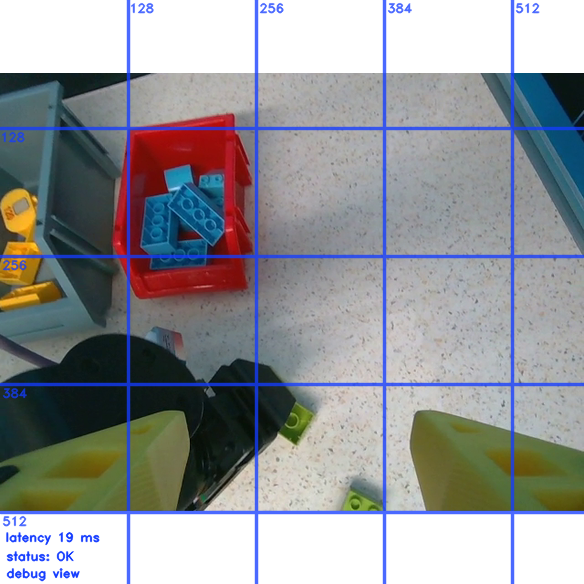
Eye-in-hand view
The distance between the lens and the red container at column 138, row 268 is 36.0 cm.
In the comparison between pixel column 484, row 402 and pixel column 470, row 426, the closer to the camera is pixel column 470, row 426.
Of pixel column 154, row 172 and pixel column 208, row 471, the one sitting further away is pixel column 154, row 172.
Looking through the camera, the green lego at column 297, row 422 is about 31.9 cm away.
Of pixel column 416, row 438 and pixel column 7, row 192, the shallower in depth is pixel column 416, row 438.
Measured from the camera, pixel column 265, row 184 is 43.2 cm away.
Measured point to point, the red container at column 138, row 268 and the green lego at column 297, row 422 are 21.7 cm apart.
